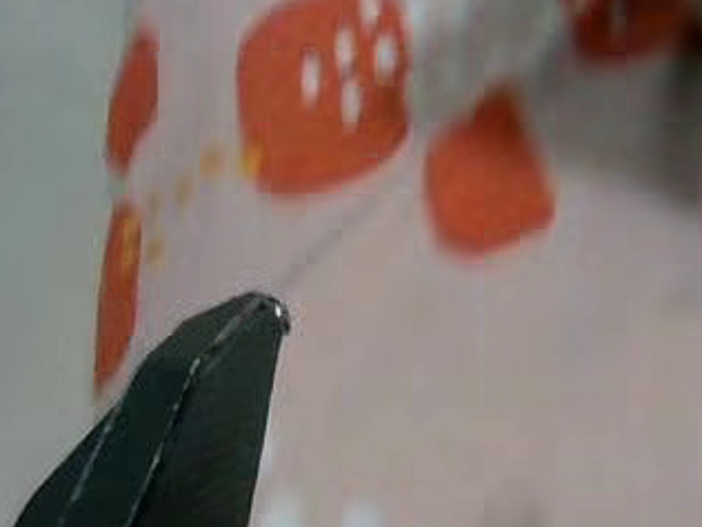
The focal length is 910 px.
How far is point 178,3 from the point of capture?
1.186 feet

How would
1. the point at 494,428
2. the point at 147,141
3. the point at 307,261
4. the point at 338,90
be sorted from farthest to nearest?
the point at 147,141, the point at 338,90, the point at 307,261, the point at 494,428

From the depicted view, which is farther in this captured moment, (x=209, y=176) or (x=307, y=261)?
(x=209, y=176)

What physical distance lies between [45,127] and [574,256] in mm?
381

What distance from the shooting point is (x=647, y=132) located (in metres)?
0.27

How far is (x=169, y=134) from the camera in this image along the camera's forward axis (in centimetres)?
32.9

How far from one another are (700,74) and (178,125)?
0.18 meters

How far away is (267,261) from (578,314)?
0.10 meters

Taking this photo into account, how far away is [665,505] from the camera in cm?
22.5

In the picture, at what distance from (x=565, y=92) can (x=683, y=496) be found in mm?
127

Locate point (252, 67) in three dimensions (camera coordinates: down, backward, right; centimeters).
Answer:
(-6.8, -32.0, -3.4)

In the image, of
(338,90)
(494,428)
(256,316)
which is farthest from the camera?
(338,90)

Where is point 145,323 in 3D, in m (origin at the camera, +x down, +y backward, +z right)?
(0.019, -0.298, -0.064)

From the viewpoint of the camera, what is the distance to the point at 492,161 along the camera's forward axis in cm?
27.0

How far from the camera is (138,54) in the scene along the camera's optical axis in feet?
1.21

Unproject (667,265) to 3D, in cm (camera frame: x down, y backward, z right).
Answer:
(0.1, -24.8, 9.1)

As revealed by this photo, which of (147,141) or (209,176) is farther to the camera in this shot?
(147,141)

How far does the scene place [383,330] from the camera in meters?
0.26

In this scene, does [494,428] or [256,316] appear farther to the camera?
[494,428]

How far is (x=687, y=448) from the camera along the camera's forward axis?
0.23 m

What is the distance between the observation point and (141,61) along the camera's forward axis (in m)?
0.36

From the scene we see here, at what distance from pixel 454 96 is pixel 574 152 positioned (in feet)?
0.14

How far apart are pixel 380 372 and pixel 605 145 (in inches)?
3.79
